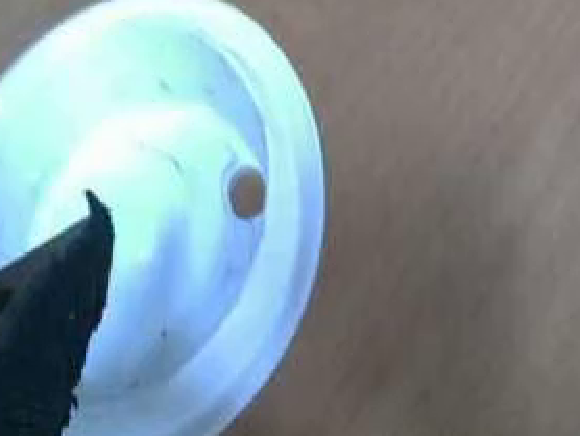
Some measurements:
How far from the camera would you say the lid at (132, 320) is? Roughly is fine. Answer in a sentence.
The lid at (132, 320) has a depth from the camera of 161 millimetres.
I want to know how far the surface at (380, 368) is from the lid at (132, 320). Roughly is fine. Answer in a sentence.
Taking depth into account, the surface at (380, 368) and the lid at (132, 320) are 60 millimetres apart.
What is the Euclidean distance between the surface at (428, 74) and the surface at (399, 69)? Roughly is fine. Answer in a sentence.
Going straight from the surface at (428, 74) to the surface at (399, 69) covers 8 millimetres.
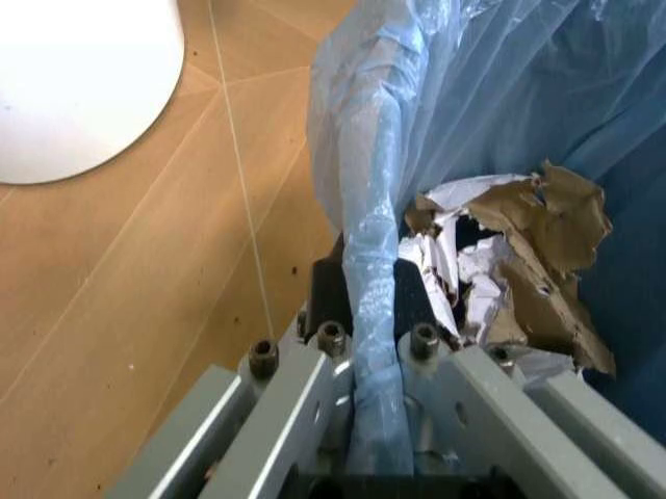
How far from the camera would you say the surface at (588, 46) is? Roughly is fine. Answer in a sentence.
The surface at (588, 46) has a depth from the camera of 163 millimetres.
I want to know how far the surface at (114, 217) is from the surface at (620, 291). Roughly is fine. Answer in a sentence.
Taking depth into account, the surface at (114, 217) and the surface at (620, 291) are 503 millimetres apart.
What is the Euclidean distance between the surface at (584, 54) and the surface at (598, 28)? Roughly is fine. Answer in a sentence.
Going straight from the surface at (584, 54) to the surface at (598, 28) covers 9 millimetres.
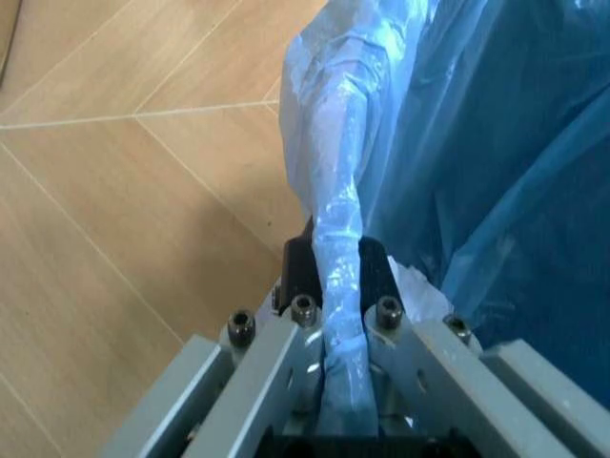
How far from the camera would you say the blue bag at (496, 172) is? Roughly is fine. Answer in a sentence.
The blue bag at (496, 172) has a depth from the camera of 213 millimetres.
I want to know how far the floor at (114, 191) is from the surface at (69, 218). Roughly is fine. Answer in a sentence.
Taking depth into account, the floor at (114, 191) and the surface at (69, 218) are 63 millimetres apart.
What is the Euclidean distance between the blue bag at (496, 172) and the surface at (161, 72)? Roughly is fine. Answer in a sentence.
Going straight from the blue bag at (496, 172) to the surface at (161, 72) covers 490 millimetres.
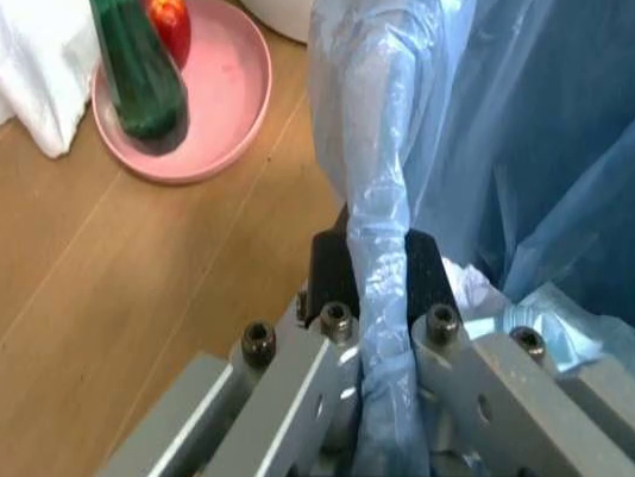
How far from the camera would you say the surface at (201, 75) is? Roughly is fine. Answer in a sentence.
The surface at (201, 75) has a depth from the camera of 491 millimetres.
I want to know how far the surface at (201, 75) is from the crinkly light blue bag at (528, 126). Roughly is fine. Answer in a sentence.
Taking depth into account, the surface at (201, 75) and the crinkly light blue bag at (528, 126) are 401 millimetres apart.
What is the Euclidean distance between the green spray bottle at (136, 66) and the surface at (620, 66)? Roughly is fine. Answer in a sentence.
Going straight from the green spray bottle at (136, 66) to the surface at (620, 66) covers 390 millimetres.
